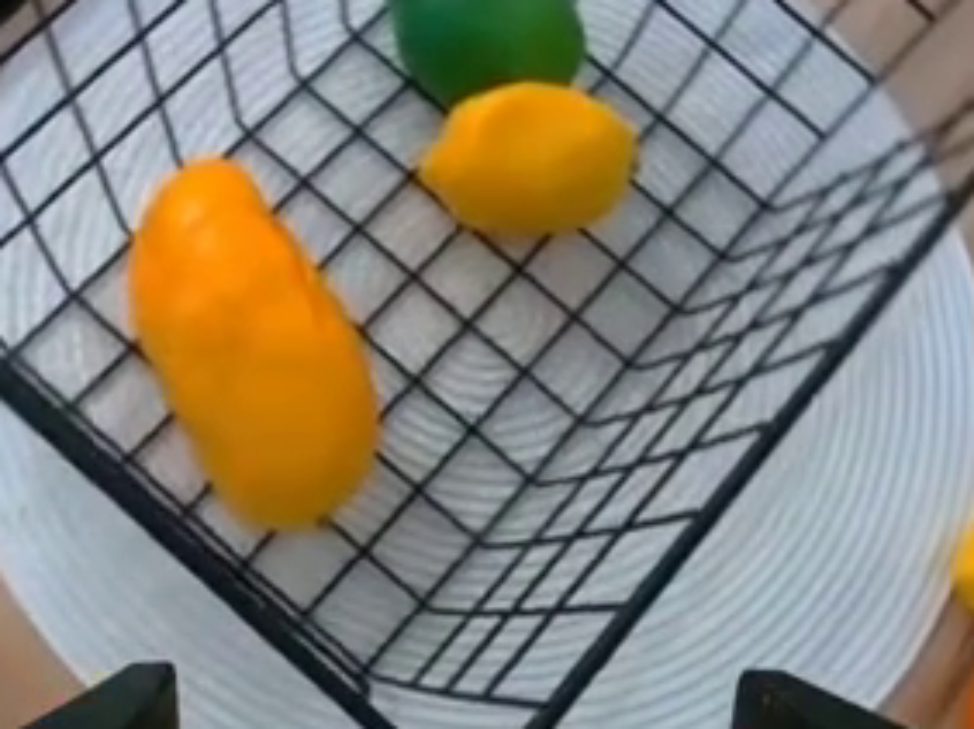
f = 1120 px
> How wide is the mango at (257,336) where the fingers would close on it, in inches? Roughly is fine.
2 in.
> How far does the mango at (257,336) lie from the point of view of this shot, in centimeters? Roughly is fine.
32 cm.
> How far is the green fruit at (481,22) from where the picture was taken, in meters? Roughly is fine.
0.37 m.
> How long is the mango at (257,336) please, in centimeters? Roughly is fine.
11 cm.
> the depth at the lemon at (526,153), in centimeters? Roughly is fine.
35 cm.
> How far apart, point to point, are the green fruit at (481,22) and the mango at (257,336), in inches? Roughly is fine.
6 in.
